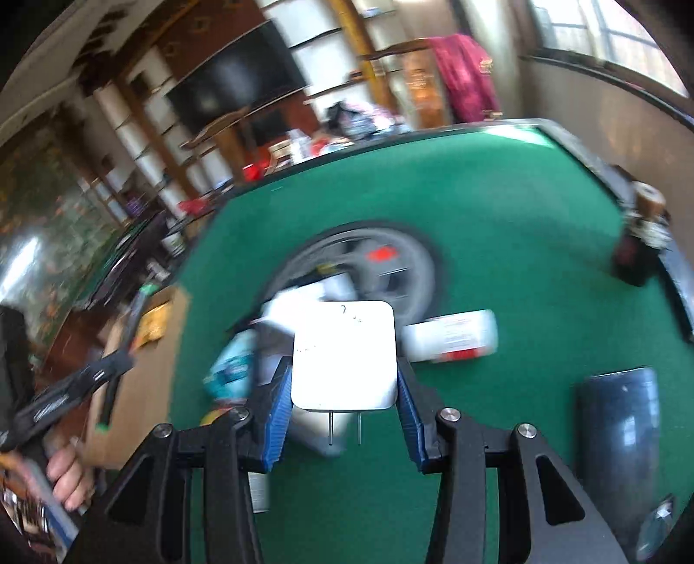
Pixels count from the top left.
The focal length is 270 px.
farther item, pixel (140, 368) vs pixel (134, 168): Pixel (134, 168)
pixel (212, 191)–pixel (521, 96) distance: 290.2 centimeters
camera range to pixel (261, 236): 44.2 centimeters
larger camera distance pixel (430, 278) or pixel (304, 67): Pixel (304, 67)
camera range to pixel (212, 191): 240.6 centimeters
